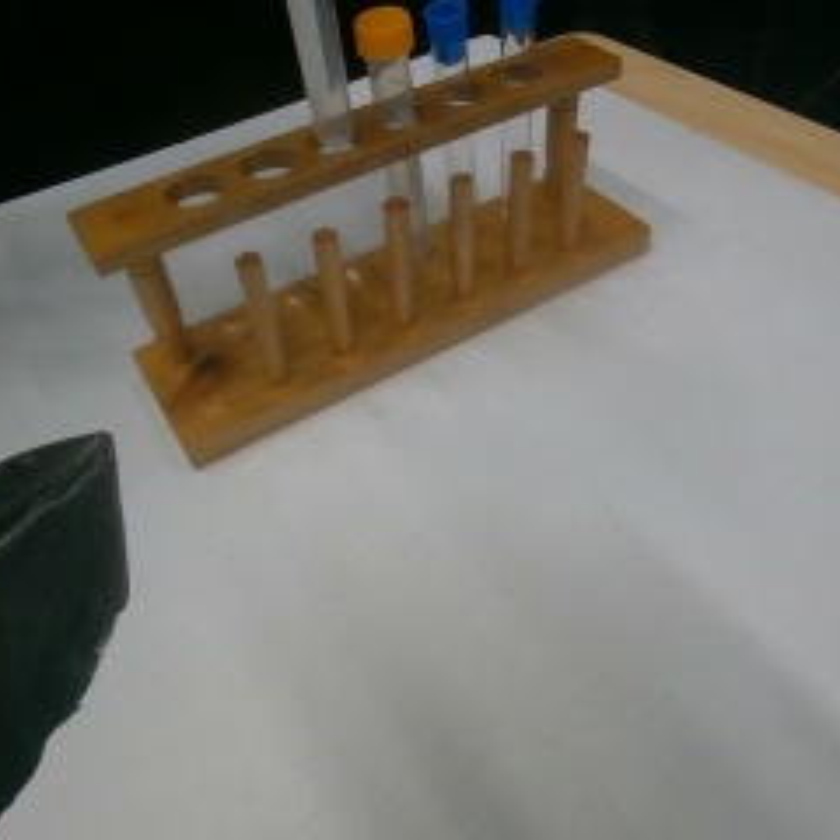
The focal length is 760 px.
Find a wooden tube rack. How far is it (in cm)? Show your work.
Position in the image: (260, 365)
Edge pixels: (156, 329), (587, 137)
Span in pixels = sqrt((587 - 156)^2 + (329 - 137)^2) = 472 px
Real span ≈ 19.4 cm
Depth = focal length * real span / span in pixels = 760 * 19.4 / 472 = 31.2 cm
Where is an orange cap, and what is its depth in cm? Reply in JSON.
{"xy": [372, 36], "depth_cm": 27.3}
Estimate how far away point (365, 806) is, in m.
0.212
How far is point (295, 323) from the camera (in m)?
0.333
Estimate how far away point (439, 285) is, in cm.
34.6
